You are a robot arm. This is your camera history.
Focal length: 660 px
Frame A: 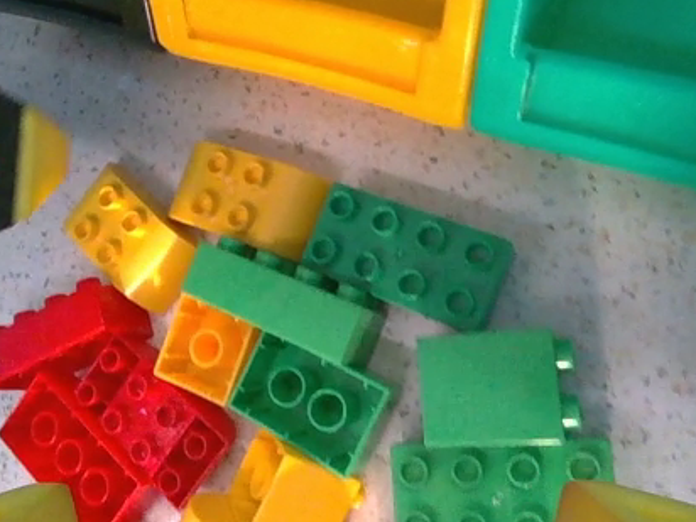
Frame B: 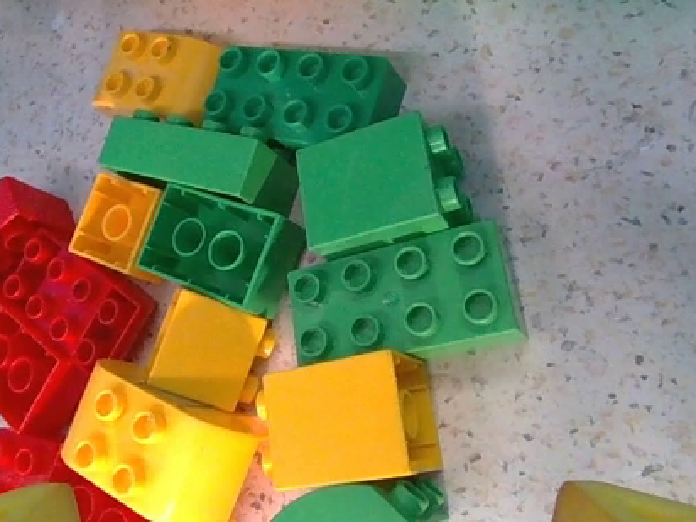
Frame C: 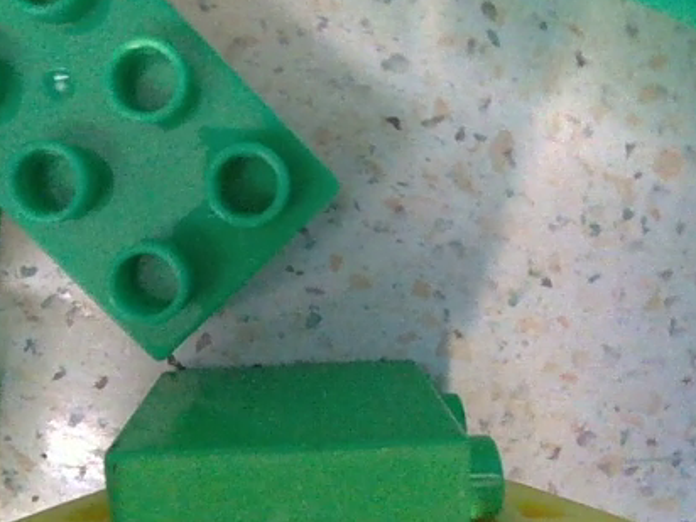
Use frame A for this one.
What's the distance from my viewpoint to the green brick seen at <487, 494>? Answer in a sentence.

Relative to the camera, the green brick seen at <487, 494> sits at a depth of 7.7 in.

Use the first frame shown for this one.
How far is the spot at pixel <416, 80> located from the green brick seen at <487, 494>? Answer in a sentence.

As the crow flies, the spot at pixel <416, 80> to the green brick seen at <487, 494> is 5.0 in.

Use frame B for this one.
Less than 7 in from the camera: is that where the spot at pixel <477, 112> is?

No

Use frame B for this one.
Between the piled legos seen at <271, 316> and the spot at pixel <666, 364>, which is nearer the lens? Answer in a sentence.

Depth-wise, of the spot at pixel <666, 364> and the piled legos seen at <271, 316>, the nearer is the spot at pixel <666, 364>.

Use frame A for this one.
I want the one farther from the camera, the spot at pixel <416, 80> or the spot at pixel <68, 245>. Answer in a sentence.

Of the spot at pixel <416, 80> and the spot at pixel <68, 245>, the one farther from the camera is the spot at pixel <68, 245>.

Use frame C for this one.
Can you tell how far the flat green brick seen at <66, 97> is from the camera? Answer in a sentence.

The flat green brick seen at <66, 97> sits 2.9 in from the camera.

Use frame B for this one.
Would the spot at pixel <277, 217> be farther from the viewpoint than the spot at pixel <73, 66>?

No

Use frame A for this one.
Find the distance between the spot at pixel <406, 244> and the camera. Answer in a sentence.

The estimated depth of the spot at pixel <406, 244> from the camera is 8.5 in.

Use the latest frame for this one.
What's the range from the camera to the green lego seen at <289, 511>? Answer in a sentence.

The z-distance from the camera to the green lego seen at <289, 511> is 2.8 in.

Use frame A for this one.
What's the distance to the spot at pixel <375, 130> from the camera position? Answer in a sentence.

From where the picture was taken, the spot at pixel <375, 130> is about 9.7 in away.

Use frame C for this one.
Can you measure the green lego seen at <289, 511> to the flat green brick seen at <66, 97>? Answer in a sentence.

The actual distance between the green lego seen at <289, 511> and the flat green brick seen at <66, 97> is close to 2.1 in.

